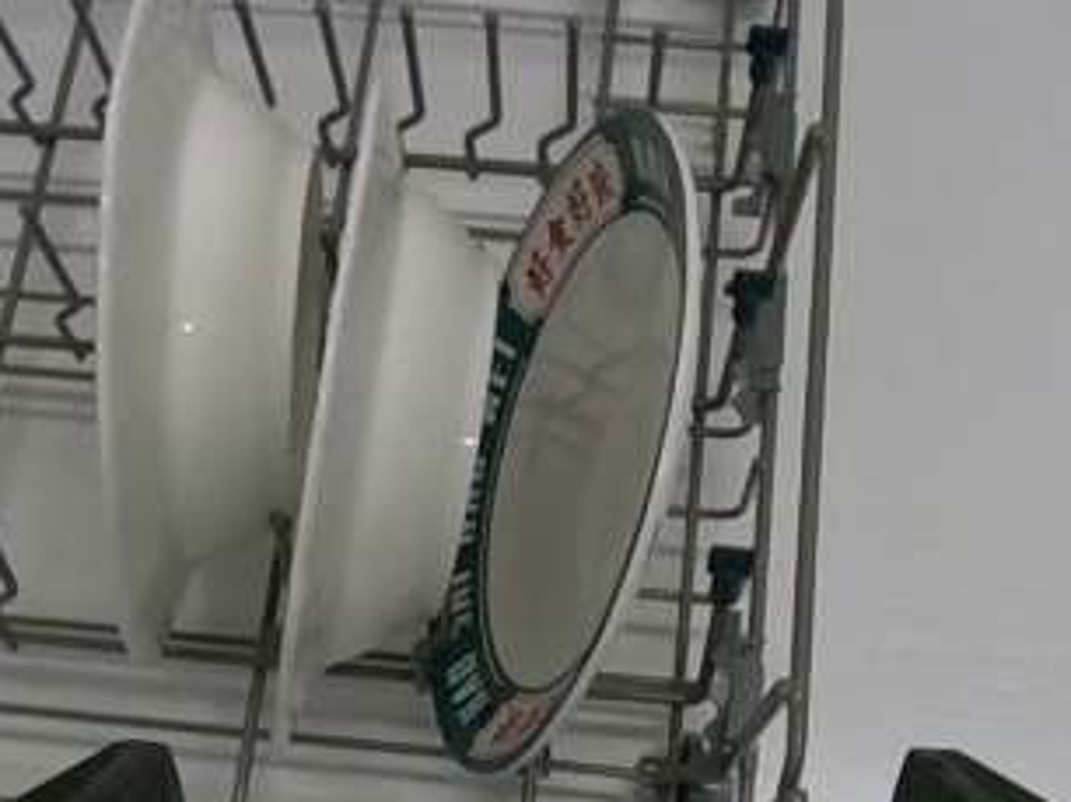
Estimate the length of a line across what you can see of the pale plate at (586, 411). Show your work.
Real size ≈ 17.5 cm
Edges: (518, 764), (639, 109)
Size in pixels = √((639 − 518)² + (764 − 109)²) = 666 px
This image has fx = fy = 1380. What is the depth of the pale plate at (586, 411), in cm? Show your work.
Distance from the camera = focal length × real size ÷ size in pixels = 1380 × 17.5 ÷ 666 = 36.3 cm
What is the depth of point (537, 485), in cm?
40.0
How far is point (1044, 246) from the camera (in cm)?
52.3
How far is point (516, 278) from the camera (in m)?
0.44
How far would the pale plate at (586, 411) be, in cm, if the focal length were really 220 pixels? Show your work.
Distance from the camera = focal length × real size ÷ size in pixels = 220 × 17.5 ÷ 666 = 5.8 cm
